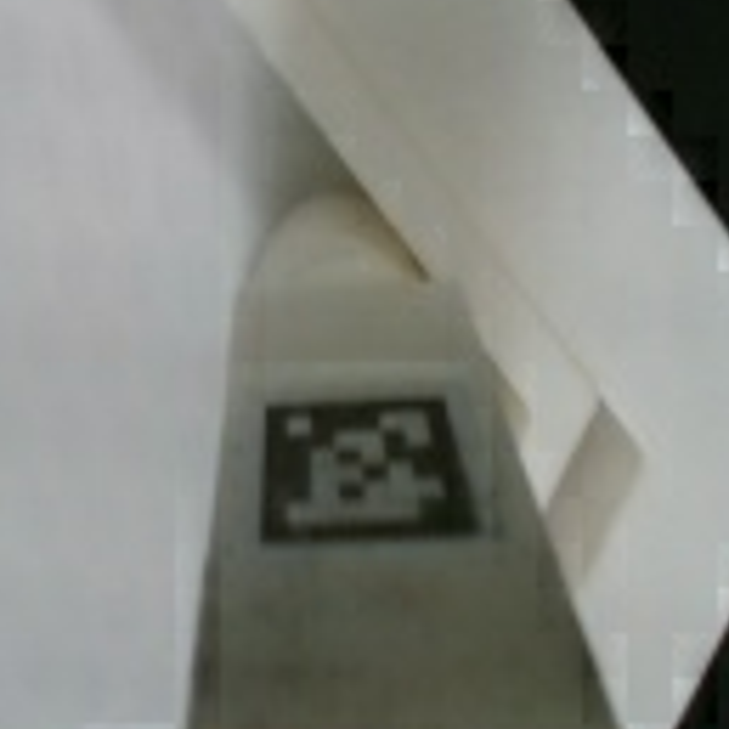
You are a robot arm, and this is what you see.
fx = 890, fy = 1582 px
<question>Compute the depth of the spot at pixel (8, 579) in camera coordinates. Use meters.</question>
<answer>Roughly 0.153 m</answer>
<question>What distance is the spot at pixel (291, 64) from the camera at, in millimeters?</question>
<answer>Roughly 115 mm</answer>
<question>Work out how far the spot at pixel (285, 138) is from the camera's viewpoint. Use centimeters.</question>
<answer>Roughly 14.2 cm</answer>
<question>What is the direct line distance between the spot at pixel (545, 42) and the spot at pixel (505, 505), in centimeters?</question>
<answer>Roughly 5.0 cm</answer>
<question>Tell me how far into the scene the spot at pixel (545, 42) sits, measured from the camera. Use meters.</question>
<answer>Roughly 0.116 m</answer>
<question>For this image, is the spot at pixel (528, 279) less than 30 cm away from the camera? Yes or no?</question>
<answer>Yes</answer>
